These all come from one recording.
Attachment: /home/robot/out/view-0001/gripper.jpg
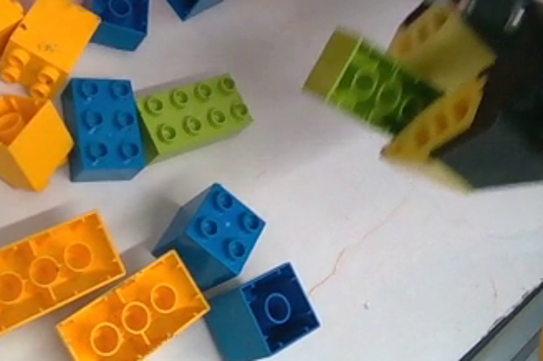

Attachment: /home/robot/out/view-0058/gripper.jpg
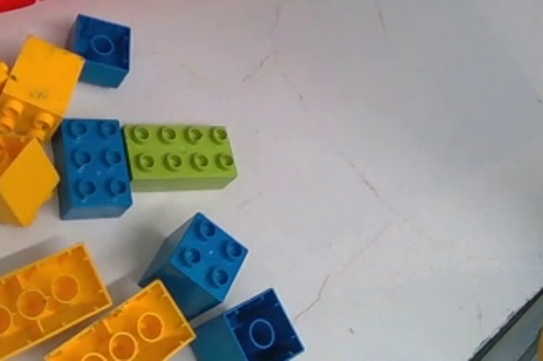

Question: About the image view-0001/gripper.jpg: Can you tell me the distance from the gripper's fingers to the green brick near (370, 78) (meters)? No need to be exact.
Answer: 0.21 m.

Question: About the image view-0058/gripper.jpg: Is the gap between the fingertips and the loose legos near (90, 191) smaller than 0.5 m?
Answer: Yes.

